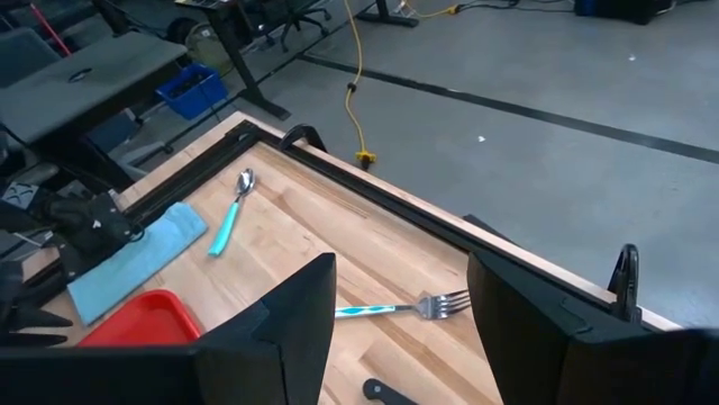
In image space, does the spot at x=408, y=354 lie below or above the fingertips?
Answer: below
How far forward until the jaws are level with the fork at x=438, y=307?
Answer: 26.0cm
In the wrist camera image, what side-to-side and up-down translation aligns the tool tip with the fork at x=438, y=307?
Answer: 7.4cm to the right / 20.8cm down
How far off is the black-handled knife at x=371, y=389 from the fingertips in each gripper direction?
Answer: 0.5cm to the left / 26.4cm down / 19.5cm forward
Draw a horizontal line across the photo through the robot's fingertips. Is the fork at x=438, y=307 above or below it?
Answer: below
